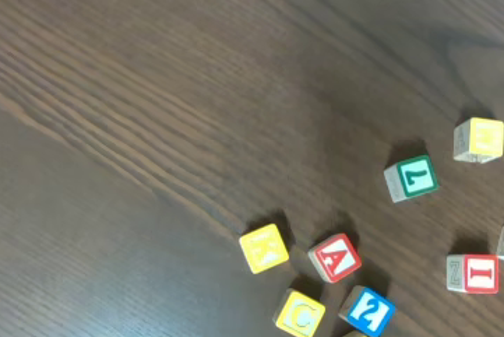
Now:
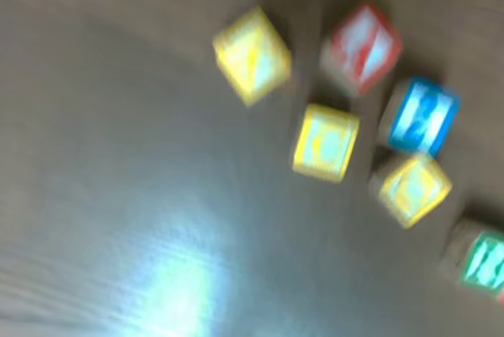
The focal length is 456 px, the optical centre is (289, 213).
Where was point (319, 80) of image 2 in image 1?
[302, 273]
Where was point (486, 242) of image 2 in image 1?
out of view
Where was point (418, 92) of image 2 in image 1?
[369, 291]
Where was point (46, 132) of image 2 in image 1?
[103, 264]
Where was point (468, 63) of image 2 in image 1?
[408, 277]
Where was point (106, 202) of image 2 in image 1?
[129, 324]
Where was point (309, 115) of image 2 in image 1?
[292, 295]
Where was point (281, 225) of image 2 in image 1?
out of view
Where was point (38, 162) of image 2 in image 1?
[89, 285]
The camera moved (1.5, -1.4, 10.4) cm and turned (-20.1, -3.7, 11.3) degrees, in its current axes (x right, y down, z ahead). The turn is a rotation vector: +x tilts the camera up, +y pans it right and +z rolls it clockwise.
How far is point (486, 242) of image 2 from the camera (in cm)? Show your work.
Match in image 1: out of view, so can't triangulate
Depth ≈ 26.6 cm
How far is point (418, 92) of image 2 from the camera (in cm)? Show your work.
Match in image 1: (369, 291)
Lens distortion: small
With the camera's turn undone = (369, 291) rotated by (20.1, 3.7, -11.3) degrees = (399, 110)
Parallax in x = 399 - 418 = -19 px
Pixels from centre = 399 - 289 = 110 px
Depth = (focal length · move right - pixels from centre · move ahead) / parallax = (456 · 1.5 - 110 · 10.4) / (-19) = (684 - 1144) / (-19) = -460 / (-19) = 24.2 cm
